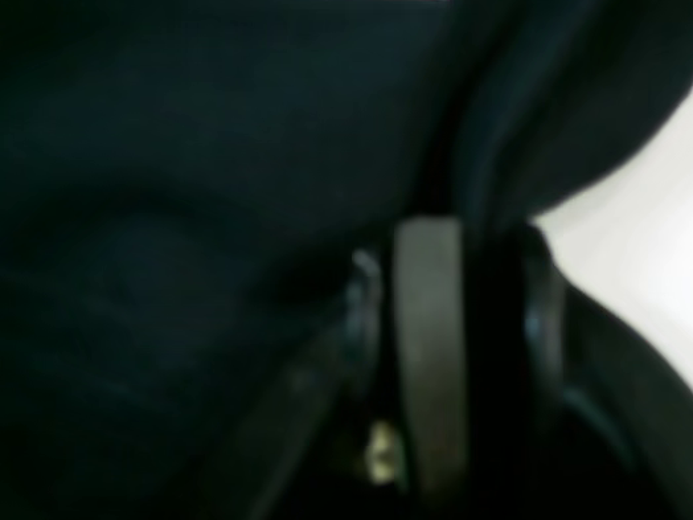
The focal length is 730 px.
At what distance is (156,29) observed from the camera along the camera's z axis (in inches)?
4.49

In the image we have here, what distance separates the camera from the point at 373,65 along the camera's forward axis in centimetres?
10.7

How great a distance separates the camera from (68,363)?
0.391 feet

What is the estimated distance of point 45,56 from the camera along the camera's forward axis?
117 mm

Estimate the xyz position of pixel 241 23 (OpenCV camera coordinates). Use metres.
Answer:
(-0.014, -0.033, 0.111)

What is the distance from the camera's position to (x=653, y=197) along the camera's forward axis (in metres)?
0.102

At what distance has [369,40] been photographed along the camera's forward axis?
0.107 meters

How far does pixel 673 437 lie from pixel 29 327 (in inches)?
3.80

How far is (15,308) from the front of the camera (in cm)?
12.1

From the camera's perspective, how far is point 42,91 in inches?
4.61

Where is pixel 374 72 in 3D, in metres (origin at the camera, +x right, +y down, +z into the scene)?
(0.005, -0.026, 0.107)

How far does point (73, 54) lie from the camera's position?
116mm

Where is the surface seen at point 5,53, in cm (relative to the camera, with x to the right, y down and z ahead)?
(-4.8, -2.9, 11.8)
